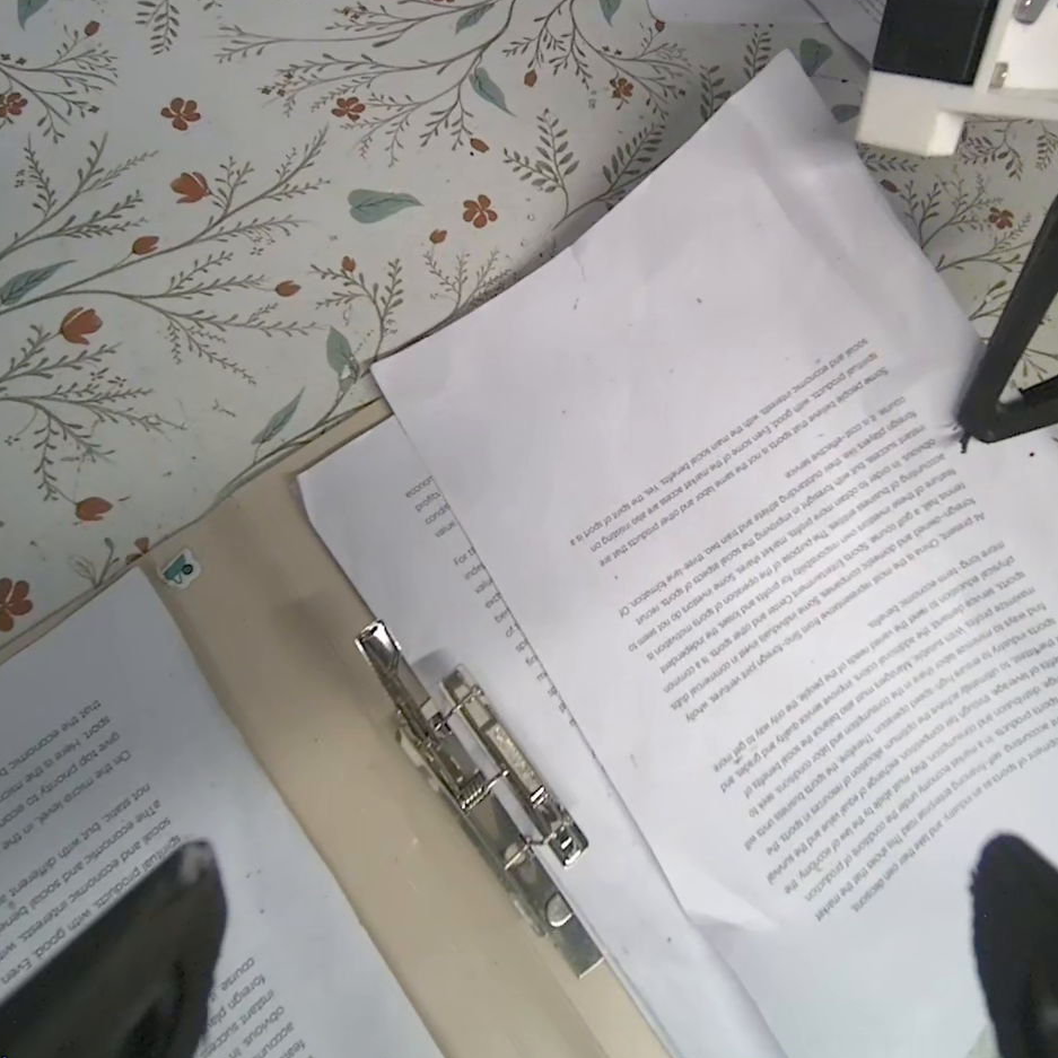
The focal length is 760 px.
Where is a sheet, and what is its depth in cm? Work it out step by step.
Location: (871, 661)
Opposite edges: (597, 757), (1055, 446)
Size in the image = sqrt((1055 - 597)^2 + (757 - 446)^2) = 554 px
Actual size: about 22.1 cm
Depth = focal length * actual size / size in the image = 760 * 22.1 / 554 = 30.3 cm
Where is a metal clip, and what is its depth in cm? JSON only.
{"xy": [464, 778], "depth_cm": 26.6}
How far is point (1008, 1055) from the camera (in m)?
0.086
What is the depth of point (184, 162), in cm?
34.2
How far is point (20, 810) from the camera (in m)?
0.246
